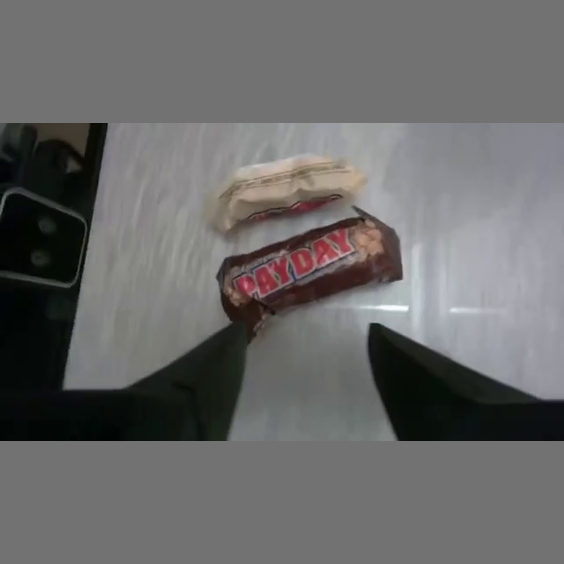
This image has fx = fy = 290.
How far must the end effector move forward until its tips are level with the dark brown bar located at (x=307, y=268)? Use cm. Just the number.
2.3
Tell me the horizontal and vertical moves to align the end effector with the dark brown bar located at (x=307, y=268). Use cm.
0.0 to the left and 1.8 up
